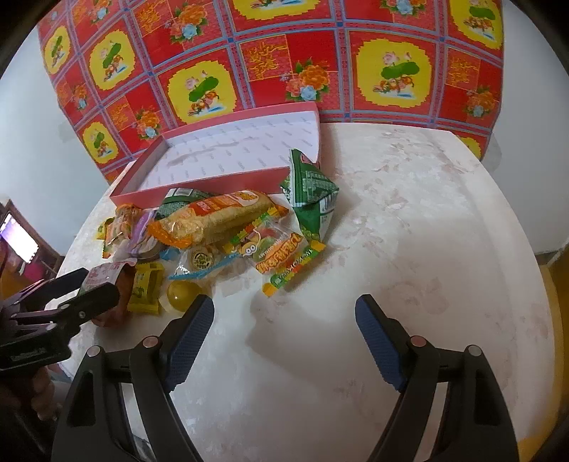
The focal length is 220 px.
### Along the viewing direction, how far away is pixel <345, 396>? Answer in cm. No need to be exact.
10

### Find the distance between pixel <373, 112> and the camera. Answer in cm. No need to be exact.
28

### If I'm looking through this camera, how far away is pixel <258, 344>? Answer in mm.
131

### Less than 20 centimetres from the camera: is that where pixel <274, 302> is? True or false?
true

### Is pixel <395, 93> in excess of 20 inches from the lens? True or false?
false

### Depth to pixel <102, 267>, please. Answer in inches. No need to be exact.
6

